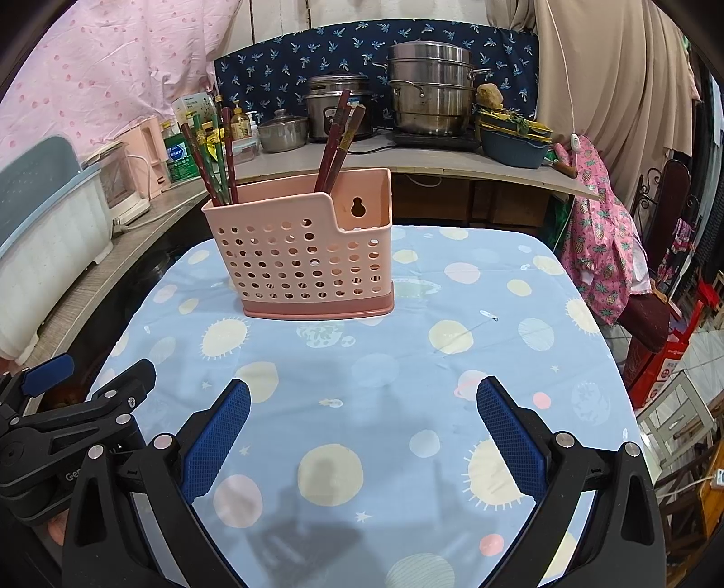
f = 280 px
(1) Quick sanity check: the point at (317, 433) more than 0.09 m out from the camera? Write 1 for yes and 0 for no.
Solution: 1
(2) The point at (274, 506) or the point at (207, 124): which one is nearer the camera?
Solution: the point at (274, 506)
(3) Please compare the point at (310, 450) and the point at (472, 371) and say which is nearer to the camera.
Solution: the point at (310, 450)
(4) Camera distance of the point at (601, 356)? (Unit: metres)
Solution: 0.233 m
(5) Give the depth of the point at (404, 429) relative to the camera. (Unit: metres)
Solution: 0.213 m
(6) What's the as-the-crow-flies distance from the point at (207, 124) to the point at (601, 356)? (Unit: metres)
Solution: 1.409 m
